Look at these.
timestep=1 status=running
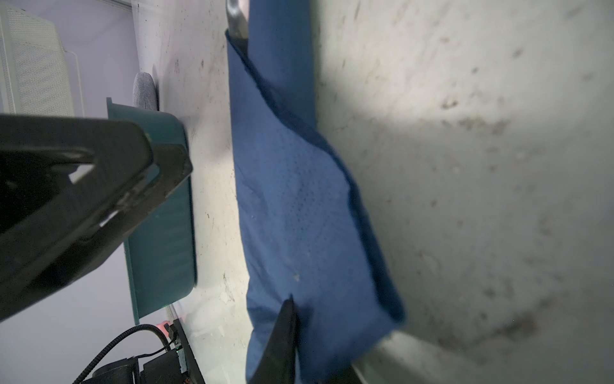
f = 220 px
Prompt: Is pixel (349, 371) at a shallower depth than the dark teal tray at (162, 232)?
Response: yes

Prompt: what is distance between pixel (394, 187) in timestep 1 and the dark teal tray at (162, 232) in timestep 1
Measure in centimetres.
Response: about 25.5 cm

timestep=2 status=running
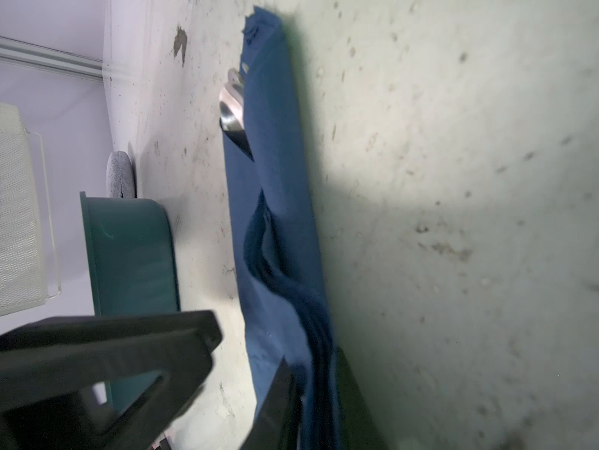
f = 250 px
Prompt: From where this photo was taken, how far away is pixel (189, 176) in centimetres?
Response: about 20.5 cm

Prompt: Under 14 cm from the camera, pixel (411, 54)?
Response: yes

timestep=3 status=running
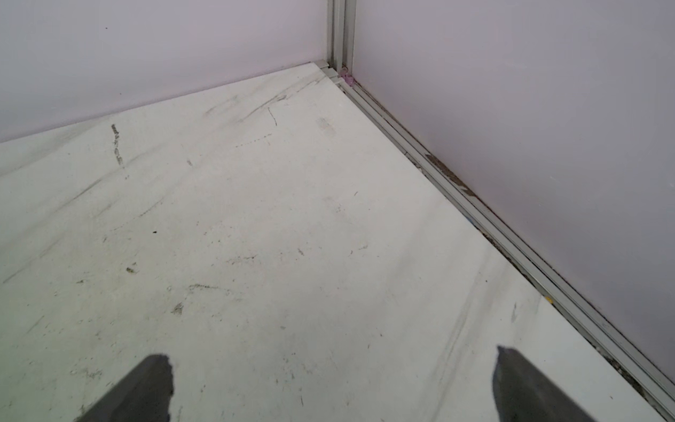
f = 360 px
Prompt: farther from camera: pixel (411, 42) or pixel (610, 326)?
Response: pixel (411, 42)

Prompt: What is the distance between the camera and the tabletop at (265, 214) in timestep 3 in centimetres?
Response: about 33.7 cm

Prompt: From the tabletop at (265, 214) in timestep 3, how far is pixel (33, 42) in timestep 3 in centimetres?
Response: about 30.8 cm

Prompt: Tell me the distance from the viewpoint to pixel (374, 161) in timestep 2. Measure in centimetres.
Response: about 7.3 cm

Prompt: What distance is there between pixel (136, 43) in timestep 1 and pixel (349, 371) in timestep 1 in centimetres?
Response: about 82.3 cm

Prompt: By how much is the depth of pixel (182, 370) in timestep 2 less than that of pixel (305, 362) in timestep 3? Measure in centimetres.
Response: 16.9 cm

